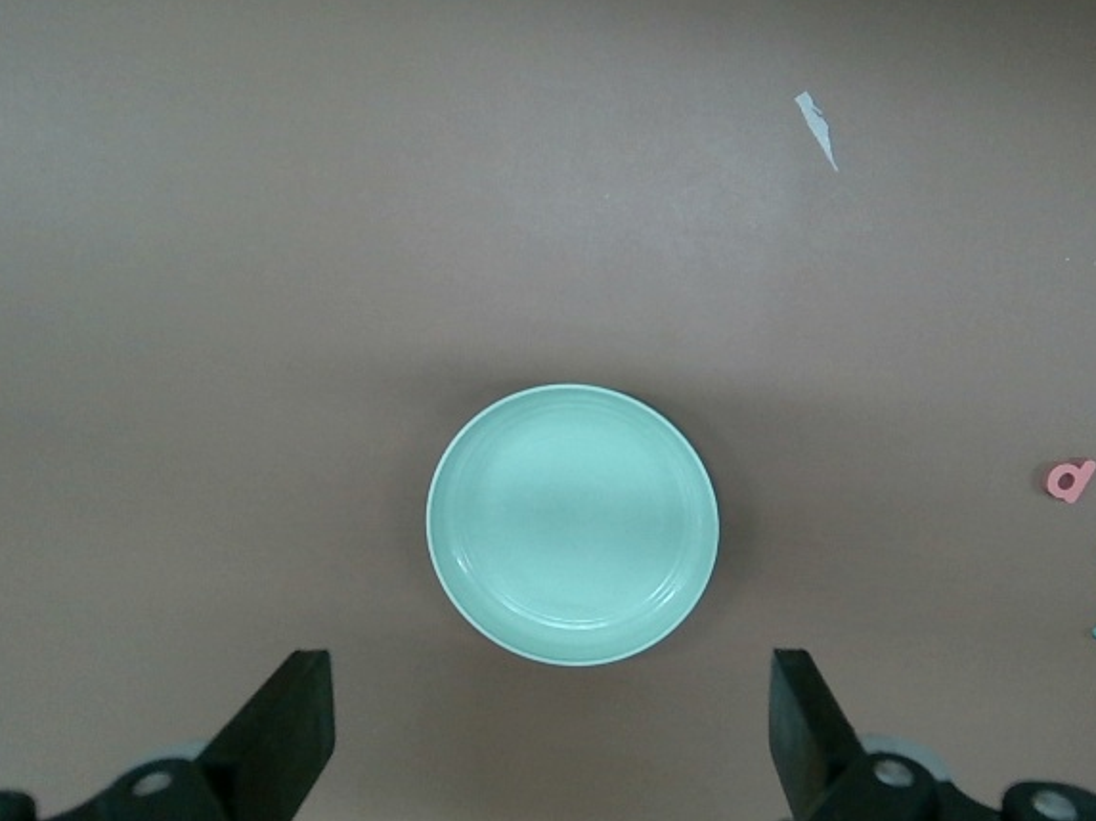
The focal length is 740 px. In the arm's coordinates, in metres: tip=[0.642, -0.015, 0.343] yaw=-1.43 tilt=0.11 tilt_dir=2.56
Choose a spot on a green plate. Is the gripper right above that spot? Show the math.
Green plate: pixel (570, 500)
Going straight down, the gripper lands at: (620, 395)
Error right in the picture: about -0.036 m
Error up in the picture: about -0.077 m
Picture right, in the arm's axes = (cos(yaw), sin(yaw)) = (cos(-1.43), sin(-1.43)) = (0.140, -0.990)
Picture up, in the arm's axes = (-sin(yaw), cos(yaw)) = (0.990, 0.140)
Move = error right * picture right + error up * picture up = -0.036 * (0.140, -0.990) + (-0.077) * (0.990, 0.140) = (-0.081, 0.025) m
Target = tip + move = (0.642, -0.015) + (-0.081, 0.025) = (0.561, 0.010) m
Distance to move = sqrt((-0.081)^2 + 0.025^2) = 0.085 m
Lined up (within 0.02 m)? 0.085 >= 0.02, so no
